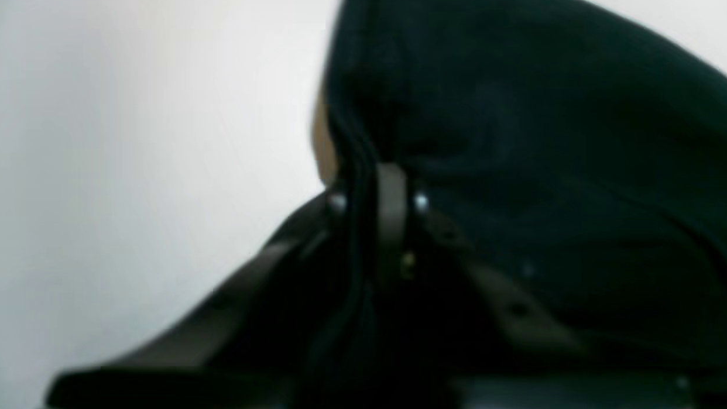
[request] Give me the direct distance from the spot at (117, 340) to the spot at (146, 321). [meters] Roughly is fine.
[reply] 0.01 m
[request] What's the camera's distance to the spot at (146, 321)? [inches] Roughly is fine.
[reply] 5 in
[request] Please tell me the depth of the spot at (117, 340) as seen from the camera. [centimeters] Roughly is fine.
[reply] 11 cm
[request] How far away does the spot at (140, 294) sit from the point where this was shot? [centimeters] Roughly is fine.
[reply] 12 cm
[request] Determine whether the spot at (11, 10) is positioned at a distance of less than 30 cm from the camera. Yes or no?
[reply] Yes
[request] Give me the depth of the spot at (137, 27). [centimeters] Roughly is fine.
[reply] 14 cm
